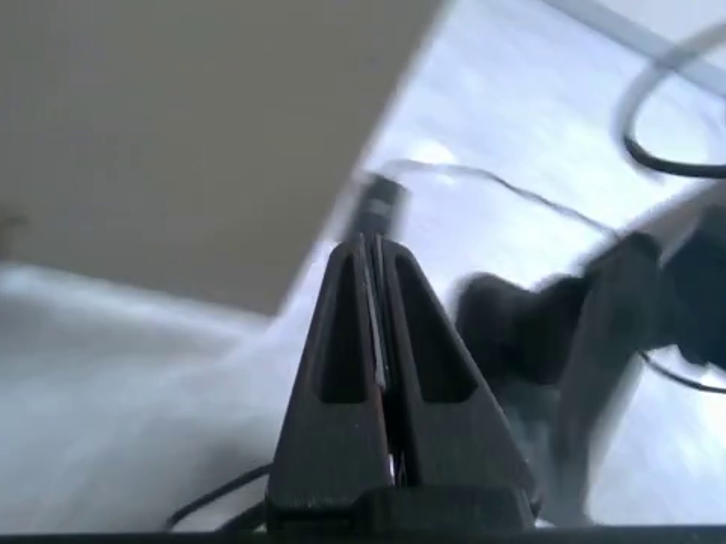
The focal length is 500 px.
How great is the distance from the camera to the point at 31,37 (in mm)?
310

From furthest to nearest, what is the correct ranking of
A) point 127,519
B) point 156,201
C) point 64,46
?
point 127,519 → point 156,201 → point 64,46

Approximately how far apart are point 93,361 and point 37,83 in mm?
515

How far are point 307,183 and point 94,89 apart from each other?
0.17 metres

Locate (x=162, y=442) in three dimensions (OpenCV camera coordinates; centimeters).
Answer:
(-30.1, 25.5, 71.6)

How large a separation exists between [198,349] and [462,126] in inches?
39.42

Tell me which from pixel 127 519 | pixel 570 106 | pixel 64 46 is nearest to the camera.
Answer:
pixel 64 46

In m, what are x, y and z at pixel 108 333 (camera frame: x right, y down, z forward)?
(-0.411, 0.098, 0.766)

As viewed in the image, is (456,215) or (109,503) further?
(456,215)

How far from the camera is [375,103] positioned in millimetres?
349

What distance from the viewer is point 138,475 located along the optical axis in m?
0.68

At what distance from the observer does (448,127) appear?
140.3 cm

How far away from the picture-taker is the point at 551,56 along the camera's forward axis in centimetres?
196.6

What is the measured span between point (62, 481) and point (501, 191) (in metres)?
1.16

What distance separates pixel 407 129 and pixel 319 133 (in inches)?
39.30

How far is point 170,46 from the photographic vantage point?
313mm

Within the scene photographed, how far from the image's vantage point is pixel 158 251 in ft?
1.69

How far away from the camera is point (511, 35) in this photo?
191.8cm

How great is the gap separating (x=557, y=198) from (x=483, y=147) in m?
0.26

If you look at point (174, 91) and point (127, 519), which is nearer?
point (174, 91)

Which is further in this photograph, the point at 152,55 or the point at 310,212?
the point at 310,212

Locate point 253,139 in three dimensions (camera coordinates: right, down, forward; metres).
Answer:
(-0.086, -0.103, 0.379)

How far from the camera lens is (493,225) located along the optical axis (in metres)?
1.25
